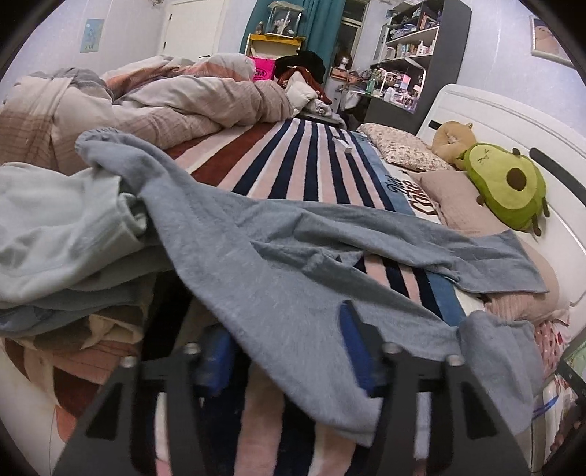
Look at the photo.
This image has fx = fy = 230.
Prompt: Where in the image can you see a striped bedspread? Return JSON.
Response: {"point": [293, 157]}

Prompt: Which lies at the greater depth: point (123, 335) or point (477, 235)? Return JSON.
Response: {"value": "point (477, 235)"}

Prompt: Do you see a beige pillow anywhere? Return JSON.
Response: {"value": true}

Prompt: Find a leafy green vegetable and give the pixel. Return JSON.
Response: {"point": null}

